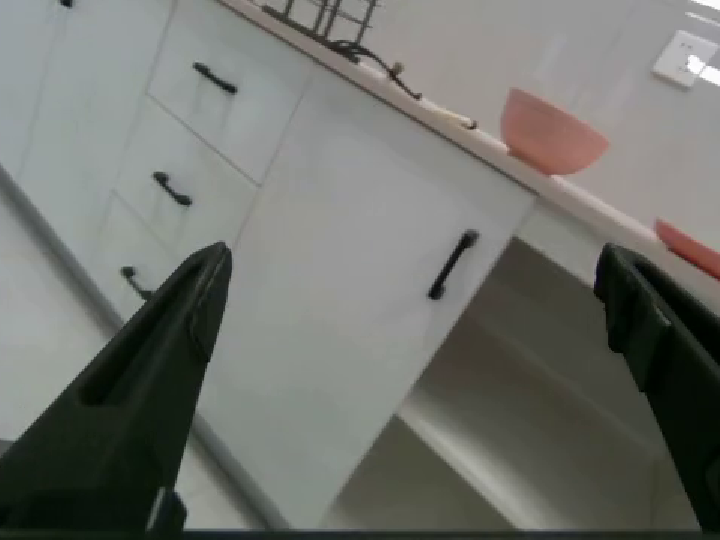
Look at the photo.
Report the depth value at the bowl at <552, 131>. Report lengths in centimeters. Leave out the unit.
56.3
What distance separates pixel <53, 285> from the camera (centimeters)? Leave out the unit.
116.2
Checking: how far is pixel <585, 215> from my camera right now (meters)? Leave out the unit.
0.516
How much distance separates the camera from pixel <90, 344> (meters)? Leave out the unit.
1.059
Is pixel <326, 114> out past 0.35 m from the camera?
yes
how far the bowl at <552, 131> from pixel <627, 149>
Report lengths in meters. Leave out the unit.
0.566
